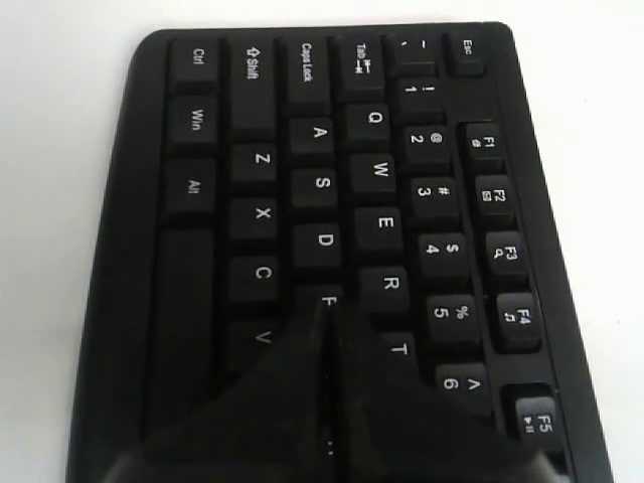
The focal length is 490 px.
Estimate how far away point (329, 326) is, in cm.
10.1
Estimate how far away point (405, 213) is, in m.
0.155
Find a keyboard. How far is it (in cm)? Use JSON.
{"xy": [216, 121], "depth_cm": 16.3}
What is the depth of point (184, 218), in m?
0.152
